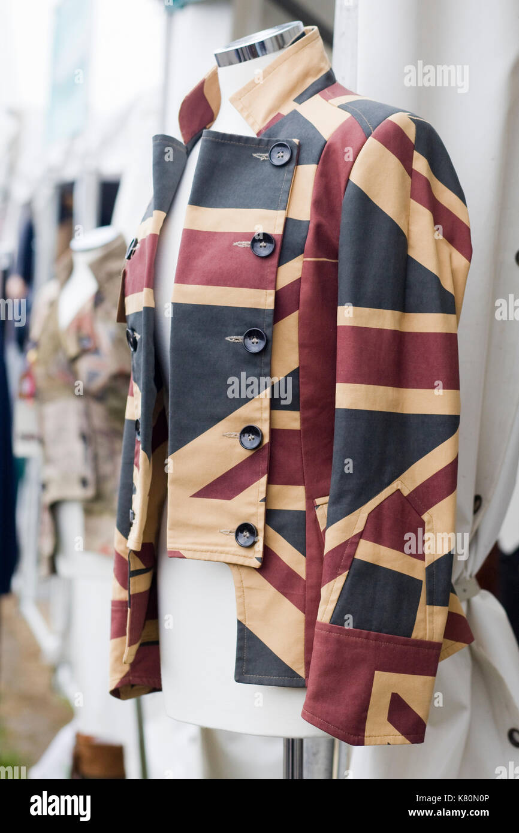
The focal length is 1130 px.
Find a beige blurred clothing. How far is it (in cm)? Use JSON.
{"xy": [83, 398], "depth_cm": 199.3}
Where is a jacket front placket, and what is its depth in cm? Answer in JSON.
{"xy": [224, 346], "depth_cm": 115.6}
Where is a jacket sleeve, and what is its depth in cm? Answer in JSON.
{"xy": [392, 443], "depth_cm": 112.0}
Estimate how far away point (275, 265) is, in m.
1.143
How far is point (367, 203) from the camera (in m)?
1.123
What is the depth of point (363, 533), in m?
1.089
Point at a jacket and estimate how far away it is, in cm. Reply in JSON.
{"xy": [305, 397], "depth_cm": 113.9}
